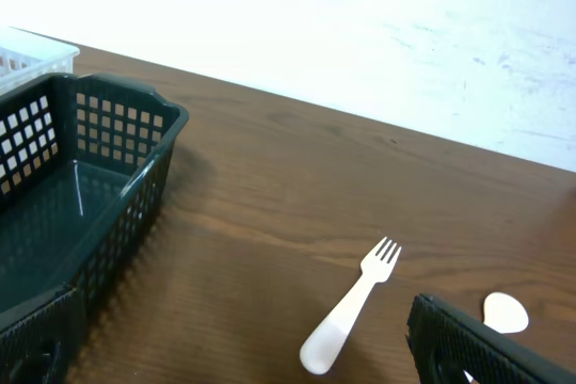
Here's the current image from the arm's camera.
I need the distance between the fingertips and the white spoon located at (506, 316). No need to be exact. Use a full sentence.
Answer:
Measured at the fingertips, my distance to the white spoon located at (506, 316) is 13 inches.
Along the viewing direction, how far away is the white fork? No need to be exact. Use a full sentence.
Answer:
In this image, the depth of the white fork is roughly 9 inches.
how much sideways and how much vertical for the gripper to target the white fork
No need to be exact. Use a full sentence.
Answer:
Pointing the fingers straight at the white fork calls for a shift of 2 inches to the right and 5 inches down.
